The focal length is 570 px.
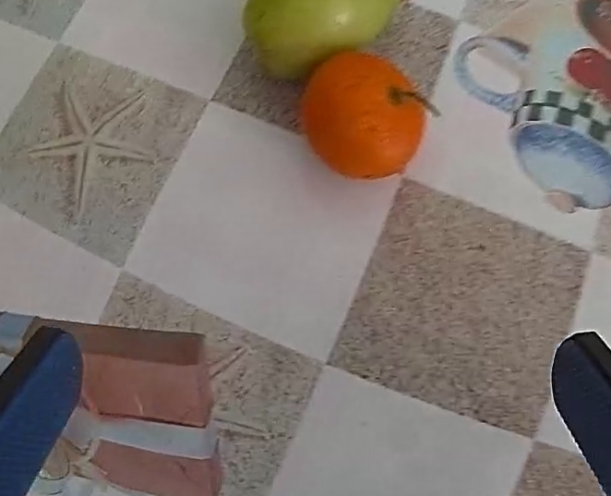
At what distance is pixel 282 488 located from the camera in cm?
14.8

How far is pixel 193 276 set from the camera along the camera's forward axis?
16.2 centimetres

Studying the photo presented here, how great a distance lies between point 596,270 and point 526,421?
0.05m

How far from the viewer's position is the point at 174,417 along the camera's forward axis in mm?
153

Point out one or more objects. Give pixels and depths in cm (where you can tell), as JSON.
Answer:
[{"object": "small round orange mandarin", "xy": [364, 114], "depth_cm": 14.1}, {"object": "green pear-shaped fruit", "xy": [323, 8], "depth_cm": 14.4}, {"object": "stem nub", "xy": [418, 98]}, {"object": "checked printed tablecloth", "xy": [210, 254], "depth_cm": 16.4}]

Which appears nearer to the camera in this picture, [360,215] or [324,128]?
[324,128]

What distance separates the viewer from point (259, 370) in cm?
15.6

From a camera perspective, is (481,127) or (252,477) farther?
(481,127)

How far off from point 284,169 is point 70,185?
0.226ft

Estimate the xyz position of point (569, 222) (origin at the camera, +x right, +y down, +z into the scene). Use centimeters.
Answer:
(8.2, -0.6, 16.3)

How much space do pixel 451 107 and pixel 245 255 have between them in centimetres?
7.9

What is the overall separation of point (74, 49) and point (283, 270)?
0.353 ft

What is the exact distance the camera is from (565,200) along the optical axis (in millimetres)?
165

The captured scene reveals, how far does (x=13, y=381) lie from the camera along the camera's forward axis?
8.6 centimetres

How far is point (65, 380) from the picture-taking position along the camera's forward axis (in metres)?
0.10

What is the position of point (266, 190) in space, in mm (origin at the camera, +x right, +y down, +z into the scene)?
(-12, -17, 168)

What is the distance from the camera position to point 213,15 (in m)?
0.18
